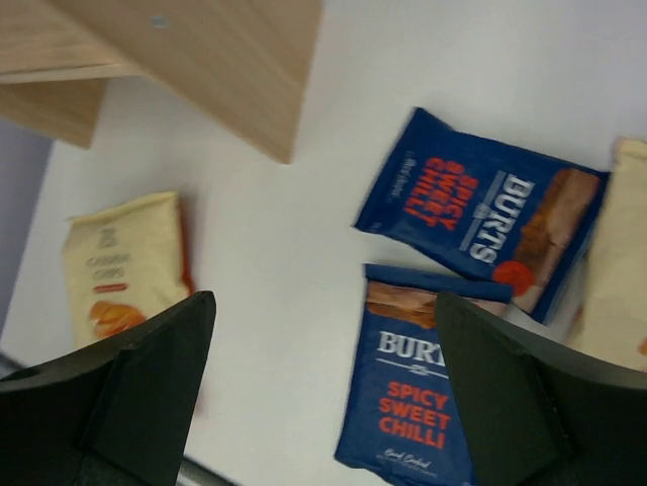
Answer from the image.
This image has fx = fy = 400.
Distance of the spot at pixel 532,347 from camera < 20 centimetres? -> yes
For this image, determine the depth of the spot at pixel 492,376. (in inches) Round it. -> 4 inches
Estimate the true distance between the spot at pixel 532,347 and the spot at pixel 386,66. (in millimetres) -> 407 millimetres
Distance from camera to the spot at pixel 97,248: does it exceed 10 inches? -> yes
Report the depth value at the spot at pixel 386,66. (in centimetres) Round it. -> 43 centimetres
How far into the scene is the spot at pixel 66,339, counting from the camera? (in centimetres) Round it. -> 59 centimetres
